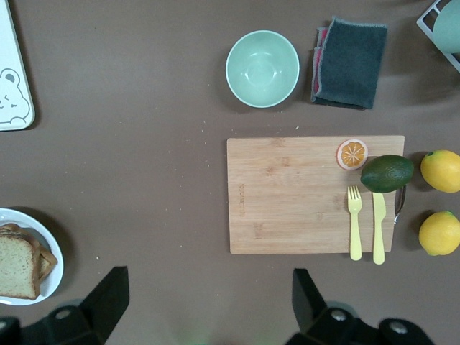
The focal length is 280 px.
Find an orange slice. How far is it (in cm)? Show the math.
Location: (352, 152)
Opposite edges: (336, 154), (367, 154)
Size in the image = 367 - 336 = 31 px
True size ~ 5.7 cm
Depth = focal length * true size / size in the image = 280 * 5.7 / 31 = 51.5 cm
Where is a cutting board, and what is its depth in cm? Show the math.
Location: (288, 183)
Opposite edges: (315, 136), (317, 252)
Size in the image = sqrt((317 - 315)**2 + (252 - 136)**2) = 116 px
True size ~ 23.6 cm
Depth = focal length * true size / size in the image = 280 * 23.6 / 116 = 57.0 cm
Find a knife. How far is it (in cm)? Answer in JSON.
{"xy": [379, 201], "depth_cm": 53.4}
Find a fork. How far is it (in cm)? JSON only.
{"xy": [355, 204], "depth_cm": 52.9}
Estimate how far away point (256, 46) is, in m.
0.465
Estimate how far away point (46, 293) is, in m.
0.596
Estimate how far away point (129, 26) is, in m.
0.493
